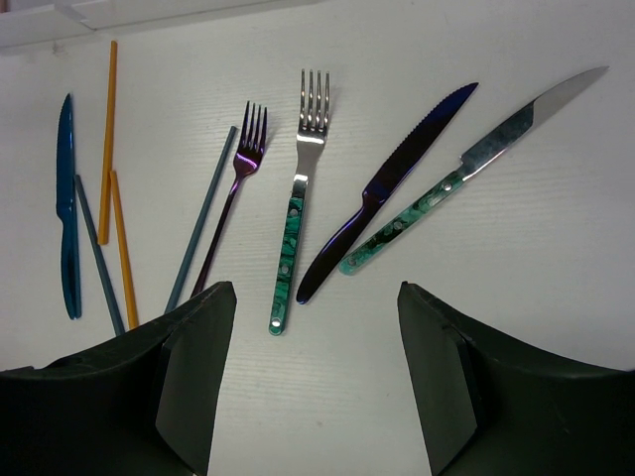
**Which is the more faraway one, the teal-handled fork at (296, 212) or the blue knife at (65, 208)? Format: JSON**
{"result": "blue knife"}

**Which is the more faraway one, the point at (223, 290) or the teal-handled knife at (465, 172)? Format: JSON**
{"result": "teal-handled knife at (465, 172)"}

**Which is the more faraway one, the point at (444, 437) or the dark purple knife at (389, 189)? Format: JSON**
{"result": "dark purple knife at (389, 189)"}

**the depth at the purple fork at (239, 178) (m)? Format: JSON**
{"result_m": 0.330}

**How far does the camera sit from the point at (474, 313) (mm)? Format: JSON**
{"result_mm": 292}

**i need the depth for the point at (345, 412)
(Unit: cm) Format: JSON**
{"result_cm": 31.9}

